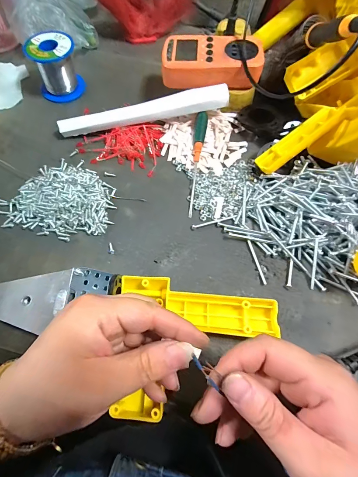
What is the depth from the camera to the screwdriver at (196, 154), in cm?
33.0
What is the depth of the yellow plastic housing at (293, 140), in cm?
29.9
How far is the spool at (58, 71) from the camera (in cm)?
37.1
